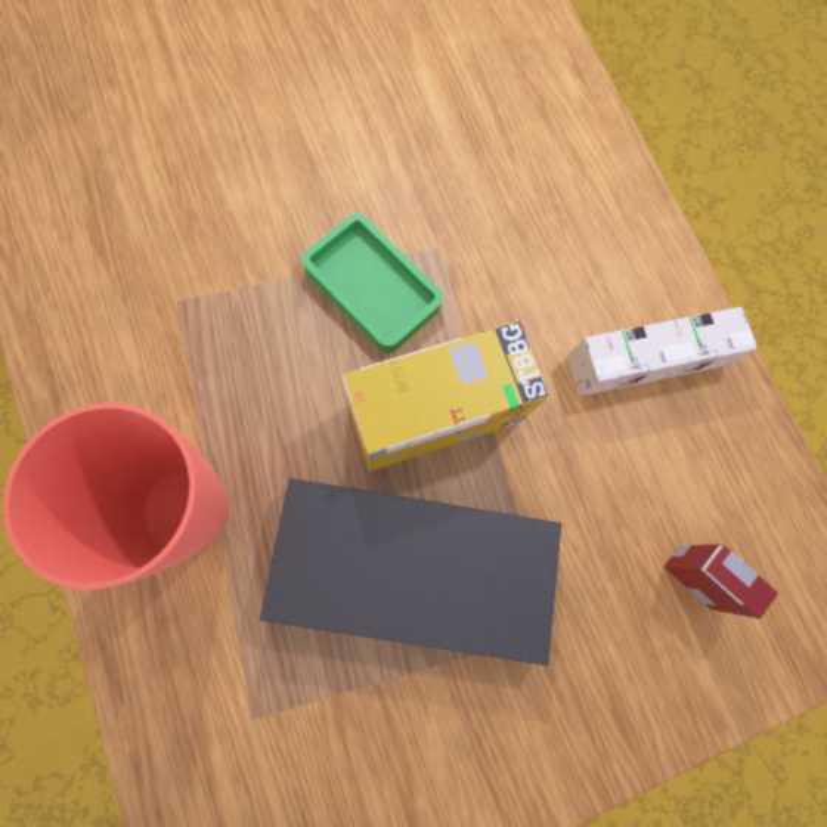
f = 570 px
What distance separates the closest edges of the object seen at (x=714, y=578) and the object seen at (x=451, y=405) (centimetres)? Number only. 16.0
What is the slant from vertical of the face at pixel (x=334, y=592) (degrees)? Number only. 90
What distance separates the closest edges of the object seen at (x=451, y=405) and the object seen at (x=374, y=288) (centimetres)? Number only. 3.2
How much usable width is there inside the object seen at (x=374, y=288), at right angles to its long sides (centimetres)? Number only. 5.6
